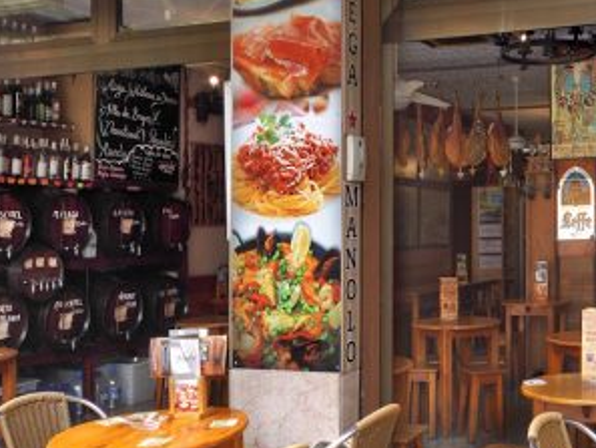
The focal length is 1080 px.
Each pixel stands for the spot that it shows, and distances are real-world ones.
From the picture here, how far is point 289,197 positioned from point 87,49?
1.67 meters

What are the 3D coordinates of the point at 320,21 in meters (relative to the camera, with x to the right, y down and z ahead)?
(0.09, -0.91, 4.91)

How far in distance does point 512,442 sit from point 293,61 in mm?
2745

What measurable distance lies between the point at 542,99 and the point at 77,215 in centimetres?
440

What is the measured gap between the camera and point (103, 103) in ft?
32.5

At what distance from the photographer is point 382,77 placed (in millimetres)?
5207

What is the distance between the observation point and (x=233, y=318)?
5.05 metres

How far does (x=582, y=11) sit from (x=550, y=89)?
65.5 inches

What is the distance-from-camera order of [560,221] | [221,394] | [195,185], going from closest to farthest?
[560,221]
[221,394]
[195,185]

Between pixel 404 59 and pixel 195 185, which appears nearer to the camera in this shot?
pixel 404 59

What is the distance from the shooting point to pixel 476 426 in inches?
253

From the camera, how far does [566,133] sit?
6.50 metres

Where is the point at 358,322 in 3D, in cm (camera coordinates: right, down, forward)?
(27, 46, 504)

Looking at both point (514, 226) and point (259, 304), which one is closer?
point (259, 304)

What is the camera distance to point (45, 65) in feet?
19.7

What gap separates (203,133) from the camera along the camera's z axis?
11.7 meters

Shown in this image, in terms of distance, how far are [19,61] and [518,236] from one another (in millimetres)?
3195

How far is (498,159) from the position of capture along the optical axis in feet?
22.6

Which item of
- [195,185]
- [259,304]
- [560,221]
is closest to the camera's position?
[259,304]

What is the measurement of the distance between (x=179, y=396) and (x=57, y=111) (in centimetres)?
571

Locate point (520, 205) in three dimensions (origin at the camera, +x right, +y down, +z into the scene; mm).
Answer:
(1367, -109, 6830)

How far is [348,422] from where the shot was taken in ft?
16.1

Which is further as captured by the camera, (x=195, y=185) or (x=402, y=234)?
(x=195, y=185)
